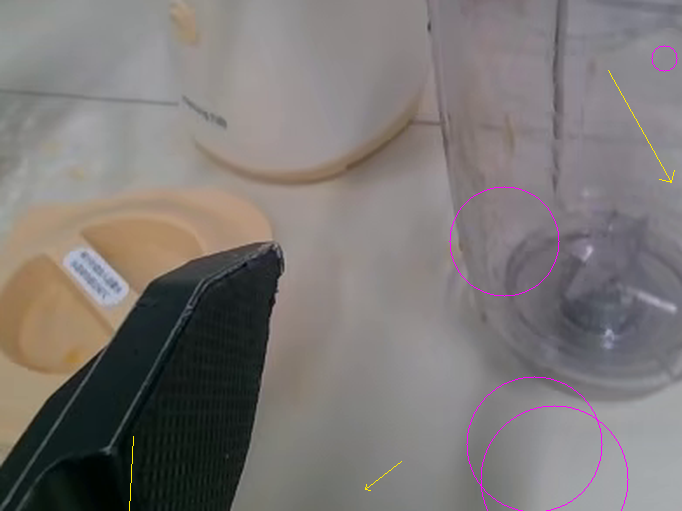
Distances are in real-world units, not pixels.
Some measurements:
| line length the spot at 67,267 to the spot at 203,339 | 23 cm |
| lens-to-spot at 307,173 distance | 34 cm |
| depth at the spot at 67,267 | 28 cm |
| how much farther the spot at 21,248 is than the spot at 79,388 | 23 cm |
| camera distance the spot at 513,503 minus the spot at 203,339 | 14 cm |
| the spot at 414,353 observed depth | 27 cm |
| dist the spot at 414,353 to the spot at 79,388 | 21 cm |
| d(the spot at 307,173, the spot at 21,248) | 13 cm |
